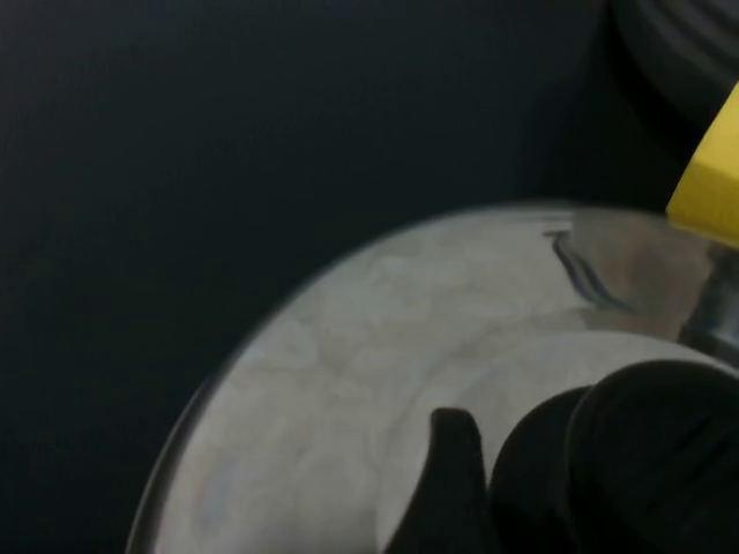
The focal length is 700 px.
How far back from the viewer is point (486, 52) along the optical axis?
0.323 metres

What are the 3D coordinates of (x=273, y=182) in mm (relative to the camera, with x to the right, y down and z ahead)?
(-36, -41, 275)

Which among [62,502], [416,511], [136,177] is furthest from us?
[136,177]

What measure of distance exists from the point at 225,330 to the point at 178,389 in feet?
0.082

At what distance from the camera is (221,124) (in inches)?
11.63

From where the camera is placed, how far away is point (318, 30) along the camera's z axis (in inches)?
13.13

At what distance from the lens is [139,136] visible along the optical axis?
292 millimetres

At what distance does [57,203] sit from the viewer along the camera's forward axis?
0.890ft

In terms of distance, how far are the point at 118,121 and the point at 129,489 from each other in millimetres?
164

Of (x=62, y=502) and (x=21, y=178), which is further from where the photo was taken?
(x=21, y=178)

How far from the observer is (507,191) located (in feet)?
0.884

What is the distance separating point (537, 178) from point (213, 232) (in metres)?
0.127

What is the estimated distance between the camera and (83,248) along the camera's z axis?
25.8cm

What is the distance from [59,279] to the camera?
24.9 centimetres

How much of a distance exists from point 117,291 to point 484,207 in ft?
0.450

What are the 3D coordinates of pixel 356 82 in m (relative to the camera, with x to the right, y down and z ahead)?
(-0.004, -0.091, 0.311)

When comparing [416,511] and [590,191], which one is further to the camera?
[590,191]

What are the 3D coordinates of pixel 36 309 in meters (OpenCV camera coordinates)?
(-0.113, 0.008, 0.242)

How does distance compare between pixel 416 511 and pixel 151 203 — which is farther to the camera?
pixel 151 203

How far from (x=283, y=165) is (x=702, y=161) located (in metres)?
0.151

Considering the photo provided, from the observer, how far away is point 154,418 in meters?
0.216

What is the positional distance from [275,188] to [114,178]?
6.4 centimetres

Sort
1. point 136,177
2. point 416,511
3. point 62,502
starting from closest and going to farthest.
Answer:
point 416,511 → point 62,502 → point 136,177
